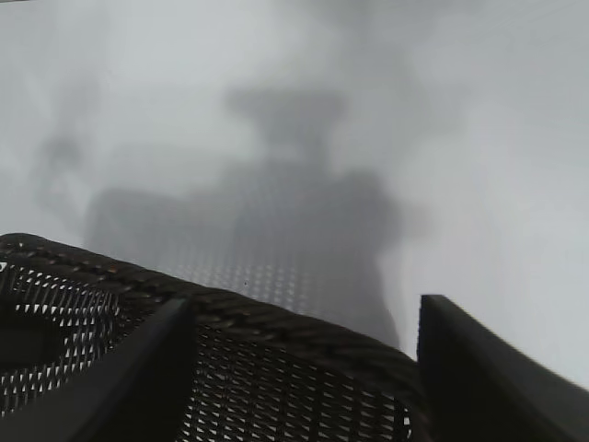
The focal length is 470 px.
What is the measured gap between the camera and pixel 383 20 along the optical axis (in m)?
0.38

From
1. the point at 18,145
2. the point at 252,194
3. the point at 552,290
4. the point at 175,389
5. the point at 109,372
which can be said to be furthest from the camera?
the point at 18,145

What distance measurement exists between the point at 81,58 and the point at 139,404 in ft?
1.67

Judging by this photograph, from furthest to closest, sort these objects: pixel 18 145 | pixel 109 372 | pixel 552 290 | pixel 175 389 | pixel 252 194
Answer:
pixel 18 145 → pixel 252 194 → pixel 552 290 → pixel 175 389 → pixel 109 372

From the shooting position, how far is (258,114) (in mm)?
412

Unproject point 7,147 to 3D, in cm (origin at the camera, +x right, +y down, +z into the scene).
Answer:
(-32.6, -7.1, 53.6)

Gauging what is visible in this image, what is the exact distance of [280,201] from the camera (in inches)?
15.24

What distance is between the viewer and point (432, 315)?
108 mm

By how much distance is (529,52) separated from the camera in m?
0.33

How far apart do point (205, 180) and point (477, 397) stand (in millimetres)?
360

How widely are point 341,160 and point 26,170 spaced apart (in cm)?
36.0

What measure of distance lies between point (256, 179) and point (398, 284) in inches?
5.86

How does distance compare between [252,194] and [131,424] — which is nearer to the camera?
[131,424]

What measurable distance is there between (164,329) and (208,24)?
1.336 feet

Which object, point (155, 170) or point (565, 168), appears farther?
point (155, 170)

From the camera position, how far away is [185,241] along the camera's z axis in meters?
0.42

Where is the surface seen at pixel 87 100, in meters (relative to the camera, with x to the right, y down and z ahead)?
(-0.220, -0.115, 0.499)

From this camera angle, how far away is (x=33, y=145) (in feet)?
1.71

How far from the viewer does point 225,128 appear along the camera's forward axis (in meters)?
0.42

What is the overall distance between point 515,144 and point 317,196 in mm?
146

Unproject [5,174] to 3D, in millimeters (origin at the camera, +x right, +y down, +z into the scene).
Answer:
(-324, -40, 529)

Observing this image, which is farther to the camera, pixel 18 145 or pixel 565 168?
pixel 18 145

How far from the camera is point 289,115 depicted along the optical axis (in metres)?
0.40
